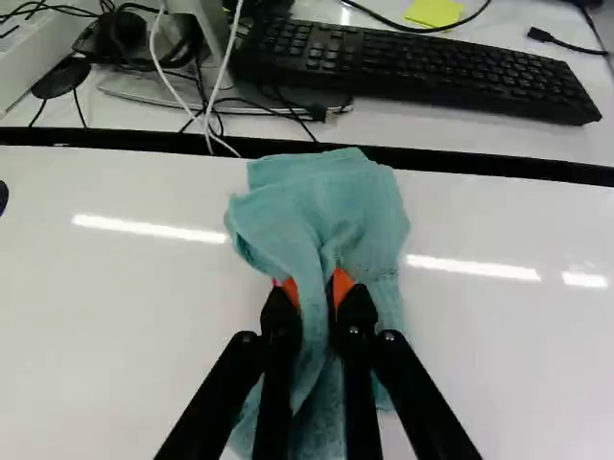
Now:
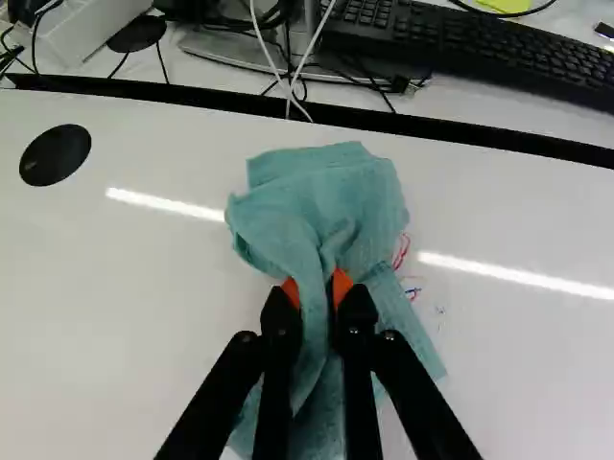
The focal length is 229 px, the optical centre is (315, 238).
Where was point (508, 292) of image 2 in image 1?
[432, 328]
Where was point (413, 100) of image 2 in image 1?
[336, 127]
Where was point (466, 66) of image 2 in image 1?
[386, 89]
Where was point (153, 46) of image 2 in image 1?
[72, 90]
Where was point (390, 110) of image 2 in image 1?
[312, 139]
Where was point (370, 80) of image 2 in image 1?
[289, 110]
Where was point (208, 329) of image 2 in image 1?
[109, 396]
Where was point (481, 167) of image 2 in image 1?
[404, 192]
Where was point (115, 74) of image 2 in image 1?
[35, 122]
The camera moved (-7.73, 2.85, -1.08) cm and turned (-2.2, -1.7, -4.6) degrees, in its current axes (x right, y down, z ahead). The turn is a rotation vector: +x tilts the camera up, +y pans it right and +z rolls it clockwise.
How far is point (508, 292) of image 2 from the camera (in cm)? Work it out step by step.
Match in image 1: (432, 328)
Lens distortion: small
With the camera's turn undone = (432, 328) rotated by (2.2, 1.7, 4.6) degrees = (432, 329)
Disparity in x = 432 - 508 = -76 px
Pixels from centre = 432 - 315 = 117 px
Depth = (focal length × move right - pixels from centre × move ahead) / disparity = (229 × (-7.73) - 117 × (-1.08)) / (-76) = (-1770.17 - (-126.36)) / (-76) = -1643.81 / (-76) = 21.6 cm
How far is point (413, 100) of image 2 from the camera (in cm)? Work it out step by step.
Match in image 1: (336, 127)
Lens distortion: small
With the camera's turn undone = (336, 127) rotated by (2.2, 1.7, 4.6) degrees = (353, 118)
Disparity in x = 353 - 413 = -60 px
Pixels from centre = 353 - 315 = 38 px
Depth = (focal length × move right - pixels from centre × move ahead) / disparity = (229 × (-7.73) - 38 × (-1.08)) / (-60) = (-1770.17 - (-41.04)) / (-60) = -1729.13 / (-60) = 28.8 cm
